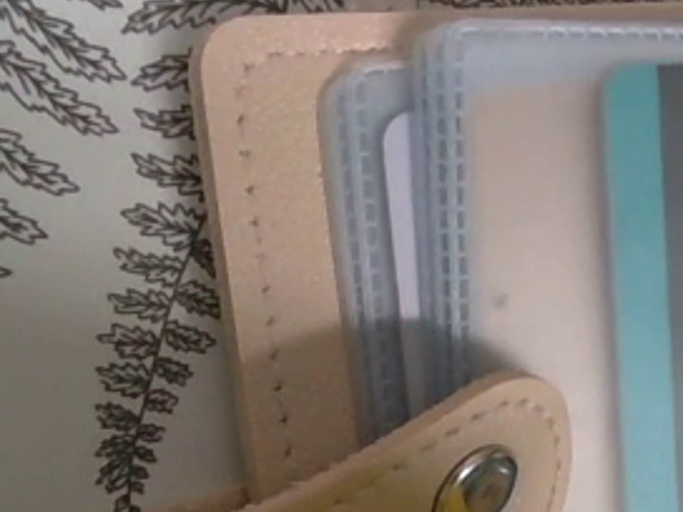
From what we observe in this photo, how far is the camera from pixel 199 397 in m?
0.089

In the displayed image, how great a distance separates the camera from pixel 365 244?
3.50 inches

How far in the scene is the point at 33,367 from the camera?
0.084 metres

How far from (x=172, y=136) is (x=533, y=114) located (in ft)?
0.109

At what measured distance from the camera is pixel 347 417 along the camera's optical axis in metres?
0.090

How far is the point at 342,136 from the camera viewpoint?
8.8 cm

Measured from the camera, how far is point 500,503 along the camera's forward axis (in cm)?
8.9

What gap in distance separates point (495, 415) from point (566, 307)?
0.58 inches

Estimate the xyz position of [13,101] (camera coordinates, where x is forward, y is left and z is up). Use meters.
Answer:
(0.083, 0.026, 0.012)

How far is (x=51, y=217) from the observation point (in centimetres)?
8.4

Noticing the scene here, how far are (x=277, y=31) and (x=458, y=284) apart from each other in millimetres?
28

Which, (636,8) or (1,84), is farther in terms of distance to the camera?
(636,8)

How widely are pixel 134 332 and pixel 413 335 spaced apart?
2.4 cm

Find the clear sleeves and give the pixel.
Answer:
[418,181]

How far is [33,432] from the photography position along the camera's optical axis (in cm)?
8.4

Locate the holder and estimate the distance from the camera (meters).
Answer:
(269, 159), 0.087 meters

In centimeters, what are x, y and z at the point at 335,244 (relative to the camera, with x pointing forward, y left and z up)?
(8.9, 0.0, 0.1)
